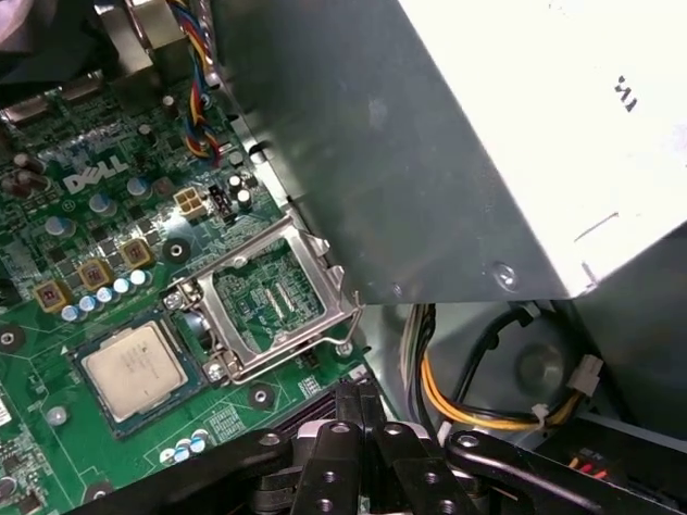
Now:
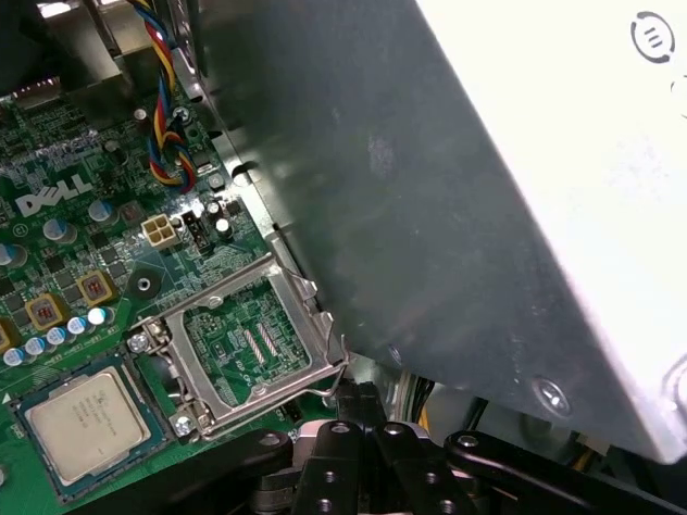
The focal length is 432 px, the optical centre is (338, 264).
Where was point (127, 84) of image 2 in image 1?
[156, 74]
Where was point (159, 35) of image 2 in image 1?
[192, 26]
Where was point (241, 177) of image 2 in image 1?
[257, 156]
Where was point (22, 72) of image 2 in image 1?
[80, 64]
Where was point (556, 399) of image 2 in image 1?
[509, 279]
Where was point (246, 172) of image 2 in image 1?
[261, 151]
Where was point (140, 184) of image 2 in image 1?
[170, 162]
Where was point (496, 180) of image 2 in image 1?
[454, 114]
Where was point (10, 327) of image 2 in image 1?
[64, 289]
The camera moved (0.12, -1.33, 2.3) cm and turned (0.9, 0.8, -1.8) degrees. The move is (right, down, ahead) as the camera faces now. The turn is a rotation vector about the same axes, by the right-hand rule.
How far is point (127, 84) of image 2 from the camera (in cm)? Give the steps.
Same point in image 1: (156, 74)
Lens distortion: small
With the camera's turn undone = (156, 74) rotated by (-0.9, -0.8, 1.8) degrees = (156, 75)
Parallax in x = 156 - 127 = 29 px
Pixels from centre = 156 - 338 = -182 px
Depth = (focal length * move right - pixels from centre * move ahead) / parallax = (432 * 0.12 - (-182) * 2.3) / 29 = (51.84 - (-418.6)) / 29 = 470.44 / 29 = 16.2 cm
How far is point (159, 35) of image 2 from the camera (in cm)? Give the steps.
Same point in image 1: (192, 26)
Lens distortion: small
With the camera's turn undone = (192, 26) rotated by (-0.9, -0.8, 1.8) degrees = (194, 29)
Parallax in x = 194 - 159 = 35 px
Pixels from centre = 194 - 338 = -144 px
Depth = (focal length * move right - pixels from centre * move ahead) / parallax = (432 * 0.12 - (-144) * 2.3) / 35 = (51.84 - (-331.2)) / 35 = 383.04 / 35 = 10.9 cm
